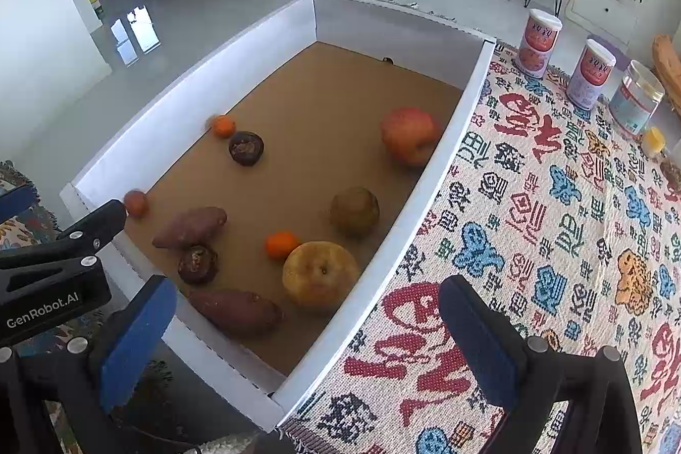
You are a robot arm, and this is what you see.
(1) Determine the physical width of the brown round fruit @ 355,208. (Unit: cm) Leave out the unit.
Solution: 4.7
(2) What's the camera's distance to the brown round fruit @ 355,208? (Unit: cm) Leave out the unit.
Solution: 28.9
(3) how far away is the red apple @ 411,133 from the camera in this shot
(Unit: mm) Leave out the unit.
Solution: 305
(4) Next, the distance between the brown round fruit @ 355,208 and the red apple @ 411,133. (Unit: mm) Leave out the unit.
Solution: 99
